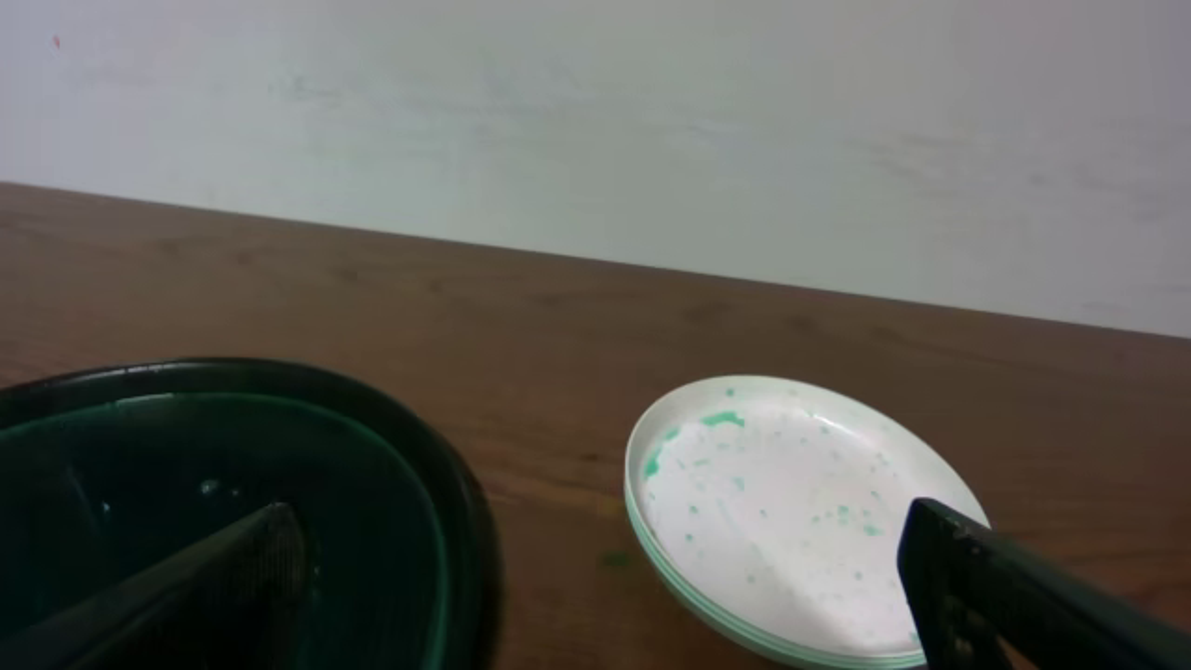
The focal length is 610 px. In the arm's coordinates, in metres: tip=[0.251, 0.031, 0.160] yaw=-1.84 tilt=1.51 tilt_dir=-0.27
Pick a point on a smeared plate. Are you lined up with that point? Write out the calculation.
Smeared plate: pixel (775, 473)
Going straight down, the gripper lands: below the picture
Offset right in the picture: about 0.110 m
Offset up in the picture: about 0.200 m
Picture right, in the arm's axes = (cos(yaw), sin(yaw)) = (cos(-1.84), sin(-1.84)) = (-0.266, -0.964)
Picture up, in the arm's axes = (-sin(yaw), cos(yaw)) = (0.964, -0.266)
Move = offset right * picture right + offset up * picture up = 0.110 * (-0.266, -0.964) + 0.200 * (0.964, -0.266) = (0.164, -0.159) m
New position = tip + move = (0.251, 0.031) + (0.164, -0.159) = (0.415, -0.128) m
Distance to move = sqrt(0.164^2 + (-0.159)^2) = 0.228 m
Lined up (within 0.02 m)? 0.228 >= 0.02, so no
